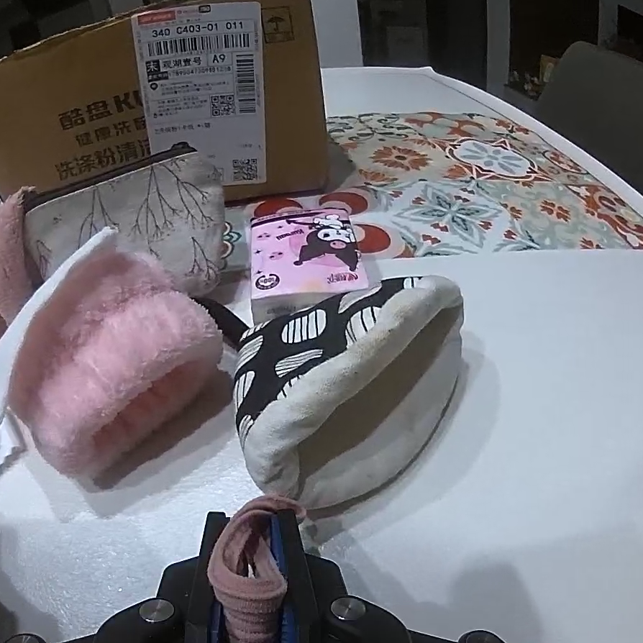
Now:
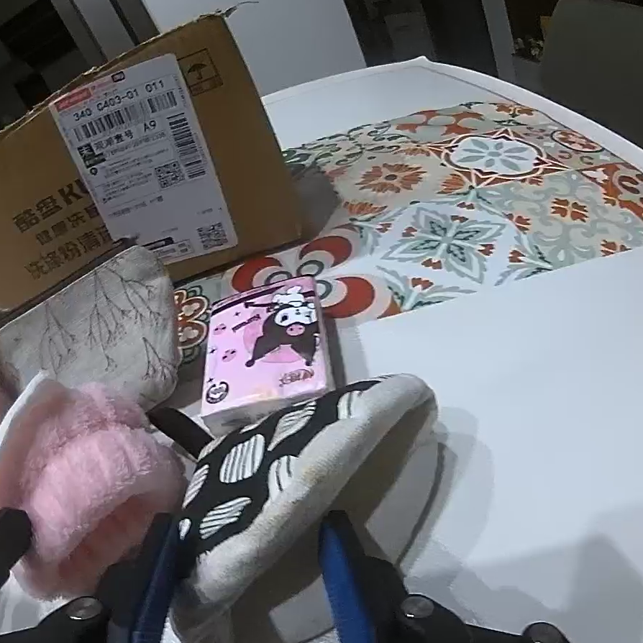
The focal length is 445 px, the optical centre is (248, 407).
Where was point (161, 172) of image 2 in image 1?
[216, 101]
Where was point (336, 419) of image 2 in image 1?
[404, 289]
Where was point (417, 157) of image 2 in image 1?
[424, 146]
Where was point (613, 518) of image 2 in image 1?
[595, 430]
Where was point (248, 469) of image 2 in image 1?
[312, 332]
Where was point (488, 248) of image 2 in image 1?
[487, 224]
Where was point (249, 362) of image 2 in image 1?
[297, 262]
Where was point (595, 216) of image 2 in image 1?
[576, 220]
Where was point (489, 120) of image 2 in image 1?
[489, 131]
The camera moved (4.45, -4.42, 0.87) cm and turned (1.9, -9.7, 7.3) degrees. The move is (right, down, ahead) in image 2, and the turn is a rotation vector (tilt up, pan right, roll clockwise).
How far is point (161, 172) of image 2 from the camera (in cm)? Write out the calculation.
Match in image 1: (216, 101)
Lens distortion: too large to triangulate
Depth by eye: about 22.0 cm
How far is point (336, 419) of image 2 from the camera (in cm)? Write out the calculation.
Match in image 1: (404, 289)
Lens distortion: too large to triangulate
Depth by eye: about 11.4 cm
